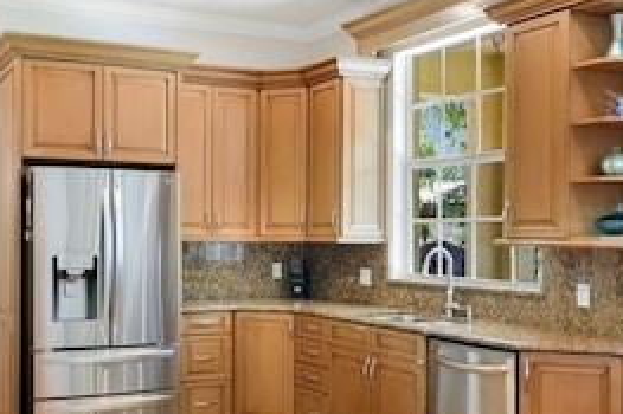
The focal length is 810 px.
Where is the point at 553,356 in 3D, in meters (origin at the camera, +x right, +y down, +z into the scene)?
(1.02, 0.64, 3.56)

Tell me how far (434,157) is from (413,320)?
1.12 metres

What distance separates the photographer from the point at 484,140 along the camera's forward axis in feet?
15.7

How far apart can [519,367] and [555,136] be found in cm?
105

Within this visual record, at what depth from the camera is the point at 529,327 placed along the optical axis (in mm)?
4203

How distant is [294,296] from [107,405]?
5.78 feet

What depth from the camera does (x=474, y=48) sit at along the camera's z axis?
16.0 feet

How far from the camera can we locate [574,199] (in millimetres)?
3752

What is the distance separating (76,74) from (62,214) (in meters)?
0.84

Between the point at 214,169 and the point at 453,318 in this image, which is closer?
the point at 453,318

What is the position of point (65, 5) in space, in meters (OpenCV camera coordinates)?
(-1.63, -1.33, 5.28)

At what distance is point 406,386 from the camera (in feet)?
14.1

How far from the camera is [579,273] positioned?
3.99m

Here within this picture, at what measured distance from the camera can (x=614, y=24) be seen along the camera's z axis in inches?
147

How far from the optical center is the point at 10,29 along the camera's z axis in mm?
5088

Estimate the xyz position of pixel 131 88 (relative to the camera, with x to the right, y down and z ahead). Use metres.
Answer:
(-1.10, -0.72, 4.86)

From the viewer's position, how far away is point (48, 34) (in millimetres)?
4944

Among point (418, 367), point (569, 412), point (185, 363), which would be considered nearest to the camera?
point (569, 412)

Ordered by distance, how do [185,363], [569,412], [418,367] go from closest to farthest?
[569,412]
[418,367]
[185,363]

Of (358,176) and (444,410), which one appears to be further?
(358,176)

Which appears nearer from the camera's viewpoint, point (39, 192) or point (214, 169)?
point (39, 192)

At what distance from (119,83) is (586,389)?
3051 millimetres

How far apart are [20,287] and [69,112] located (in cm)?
106
